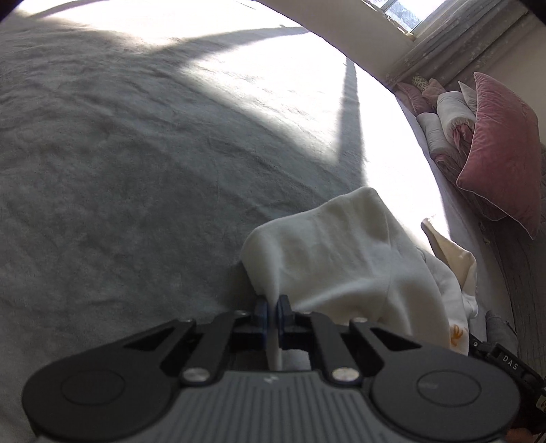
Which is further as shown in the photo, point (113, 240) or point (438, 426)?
point (113, 240)

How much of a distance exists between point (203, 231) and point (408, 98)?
2.03 meters

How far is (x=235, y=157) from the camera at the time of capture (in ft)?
0.72

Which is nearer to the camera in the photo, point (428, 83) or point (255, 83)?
point (255, 83)

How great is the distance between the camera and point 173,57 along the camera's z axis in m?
0.25

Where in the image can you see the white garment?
(337, 258)

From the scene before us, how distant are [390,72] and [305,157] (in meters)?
2.23

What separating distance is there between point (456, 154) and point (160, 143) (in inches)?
40.99

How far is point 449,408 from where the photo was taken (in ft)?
0.13

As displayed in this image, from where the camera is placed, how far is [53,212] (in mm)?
112

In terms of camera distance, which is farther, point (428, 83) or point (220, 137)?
point (428, 83)

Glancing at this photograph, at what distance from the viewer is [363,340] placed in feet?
0.26

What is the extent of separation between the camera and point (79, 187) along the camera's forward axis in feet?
0.42

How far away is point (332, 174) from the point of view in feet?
0.97

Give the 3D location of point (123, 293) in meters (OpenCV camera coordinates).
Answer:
(-0.081, 0.029, 0.122)

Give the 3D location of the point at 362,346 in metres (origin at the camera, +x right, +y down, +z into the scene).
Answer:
(0.031, 0.036, 0.078)

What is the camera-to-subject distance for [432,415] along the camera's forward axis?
0.126ft
